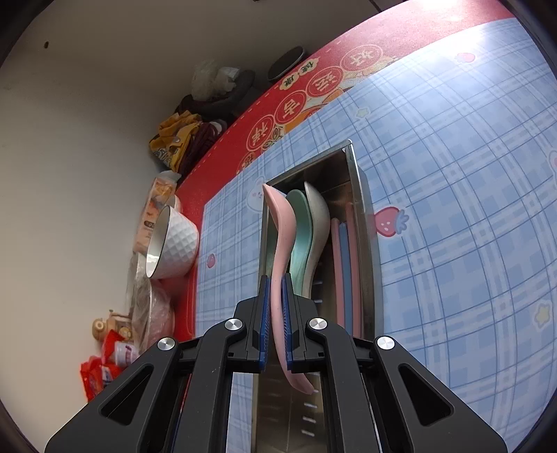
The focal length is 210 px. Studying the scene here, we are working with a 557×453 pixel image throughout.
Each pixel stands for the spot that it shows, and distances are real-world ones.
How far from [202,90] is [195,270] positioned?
0.841m

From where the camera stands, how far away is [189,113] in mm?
774

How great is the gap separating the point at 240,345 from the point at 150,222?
0.652 meters

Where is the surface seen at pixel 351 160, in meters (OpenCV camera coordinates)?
(0.055, -0.050, 0.140)

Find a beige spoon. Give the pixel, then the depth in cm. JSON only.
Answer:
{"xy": [319, 223], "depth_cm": 16.5}

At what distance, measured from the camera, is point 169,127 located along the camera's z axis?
2.523 feet

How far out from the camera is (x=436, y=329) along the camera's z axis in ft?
0.317

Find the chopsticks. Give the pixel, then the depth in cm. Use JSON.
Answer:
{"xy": [345, 265], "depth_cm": 15.8}

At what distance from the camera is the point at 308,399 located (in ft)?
0.460

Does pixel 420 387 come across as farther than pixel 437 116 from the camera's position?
No

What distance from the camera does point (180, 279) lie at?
16.26 inches

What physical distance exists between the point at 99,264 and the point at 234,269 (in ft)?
1.916

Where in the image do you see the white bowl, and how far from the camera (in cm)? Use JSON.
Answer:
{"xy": [172, 244], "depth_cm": 33.4}

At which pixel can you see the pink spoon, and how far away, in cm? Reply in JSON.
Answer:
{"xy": [280, 237], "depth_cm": 13.0}

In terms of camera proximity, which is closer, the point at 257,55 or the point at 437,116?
the point at 437,116

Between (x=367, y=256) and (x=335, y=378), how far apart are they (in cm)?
7.7

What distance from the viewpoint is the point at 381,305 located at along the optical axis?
12.5cm

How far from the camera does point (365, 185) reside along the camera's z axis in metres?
0.146

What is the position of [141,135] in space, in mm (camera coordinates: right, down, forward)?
(-634, -458, 804)

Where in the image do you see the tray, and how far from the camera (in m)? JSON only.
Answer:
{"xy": [362, 195], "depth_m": 0.127}

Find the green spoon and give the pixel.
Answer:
(301, 227)

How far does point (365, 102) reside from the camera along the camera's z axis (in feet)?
0.636
